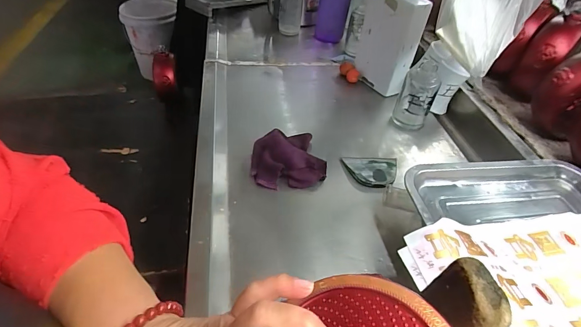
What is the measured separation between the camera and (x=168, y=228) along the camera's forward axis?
0.680 m

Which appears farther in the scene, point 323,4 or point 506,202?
point 323,4

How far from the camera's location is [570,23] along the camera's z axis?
55.4cm

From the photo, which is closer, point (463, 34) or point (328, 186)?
point (463, 34)

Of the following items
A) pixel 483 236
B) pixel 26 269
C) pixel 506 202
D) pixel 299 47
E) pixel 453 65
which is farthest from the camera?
pixel 299 47

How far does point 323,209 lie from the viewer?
1.456 ft

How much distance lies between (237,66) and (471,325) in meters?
0.614

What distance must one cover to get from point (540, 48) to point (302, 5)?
486 mm

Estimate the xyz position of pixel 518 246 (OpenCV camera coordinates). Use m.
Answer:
(0.244, 0.089, 0.358)

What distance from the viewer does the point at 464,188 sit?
40.3 centimetres

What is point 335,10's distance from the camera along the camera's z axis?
0.813m

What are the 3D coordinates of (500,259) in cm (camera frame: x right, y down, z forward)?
(21.0, 9.6, 33.5)

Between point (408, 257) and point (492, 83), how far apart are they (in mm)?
480

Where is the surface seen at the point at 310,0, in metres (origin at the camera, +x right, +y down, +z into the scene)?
(0.050, -0.402, 0.819)

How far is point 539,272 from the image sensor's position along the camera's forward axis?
1.105ft

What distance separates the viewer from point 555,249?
36.1 cm

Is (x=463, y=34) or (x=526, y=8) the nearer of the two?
(x=463, y=34)

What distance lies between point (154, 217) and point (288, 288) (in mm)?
560

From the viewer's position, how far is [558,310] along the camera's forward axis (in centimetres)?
30.5

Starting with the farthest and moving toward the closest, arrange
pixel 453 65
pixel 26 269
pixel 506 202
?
pixel 453 65, pixel 506 202, pixel 26 269

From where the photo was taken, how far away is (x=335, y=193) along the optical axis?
0.459m

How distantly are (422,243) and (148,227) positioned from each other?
0.550 metres

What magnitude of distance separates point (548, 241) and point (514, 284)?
0.102 m
